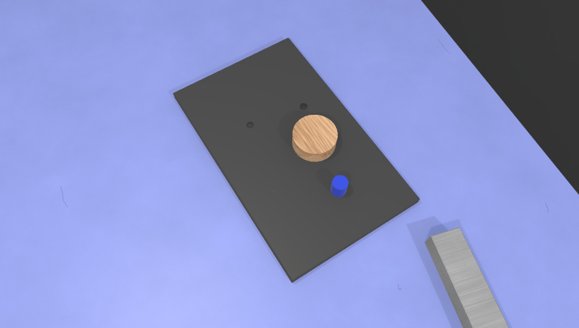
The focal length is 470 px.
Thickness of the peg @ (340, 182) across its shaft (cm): 1.3
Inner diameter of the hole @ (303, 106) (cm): 0.7
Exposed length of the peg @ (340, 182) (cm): 1.5
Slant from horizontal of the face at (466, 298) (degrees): 0
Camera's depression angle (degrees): 63
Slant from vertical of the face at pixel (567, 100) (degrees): 0
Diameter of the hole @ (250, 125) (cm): 0.7
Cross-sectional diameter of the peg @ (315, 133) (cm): 3.8
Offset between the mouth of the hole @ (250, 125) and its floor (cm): 0.3
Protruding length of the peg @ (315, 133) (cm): 1.5
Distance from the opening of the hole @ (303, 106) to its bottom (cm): 0.5
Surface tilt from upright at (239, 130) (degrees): 90
